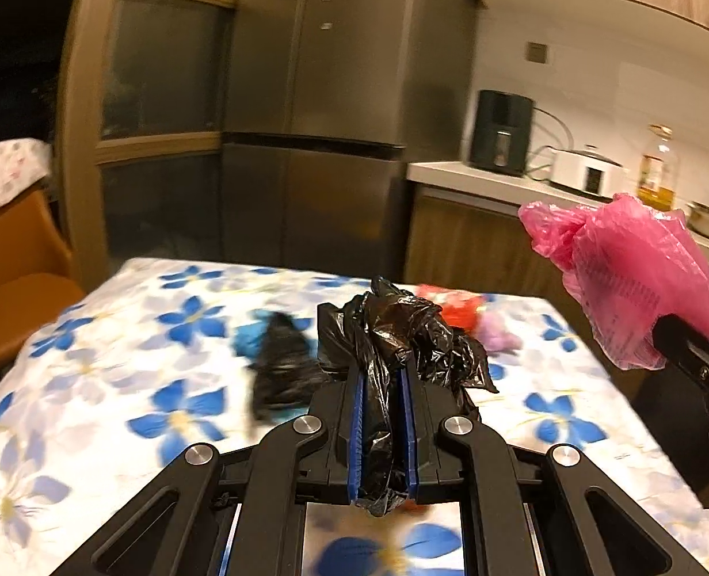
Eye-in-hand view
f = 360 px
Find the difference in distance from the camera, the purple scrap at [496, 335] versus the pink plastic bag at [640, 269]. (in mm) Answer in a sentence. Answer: The purple scrap at [496, 335] sits 271mm further back.
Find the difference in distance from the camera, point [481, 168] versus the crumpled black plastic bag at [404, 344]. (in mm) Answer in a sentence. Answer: Point [481, 168] sits 1010mm further back.
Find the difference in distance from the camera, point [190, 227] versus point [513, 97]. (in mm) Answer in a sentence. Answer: Point [190, 227] sits 261mm further back.
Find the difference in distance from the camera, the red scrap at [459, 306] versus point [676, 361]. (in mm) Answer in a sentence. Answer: The red scrap at [459, 306] sits 272mm further back.
